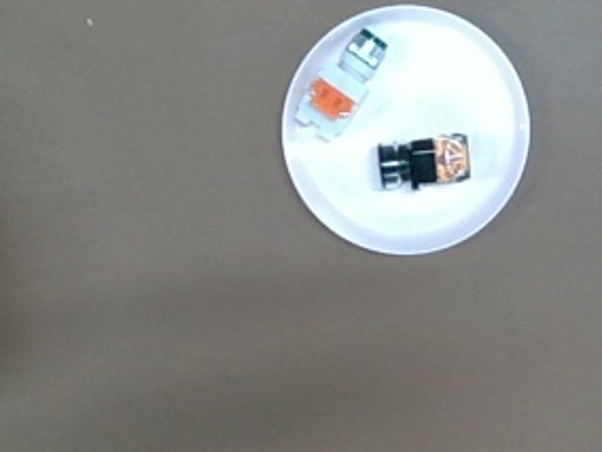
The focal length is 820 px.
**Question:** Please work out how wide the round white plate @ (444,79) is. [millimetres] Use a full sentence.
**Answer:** The round white plate @ (444,79) is roughly 184 millimetres across.

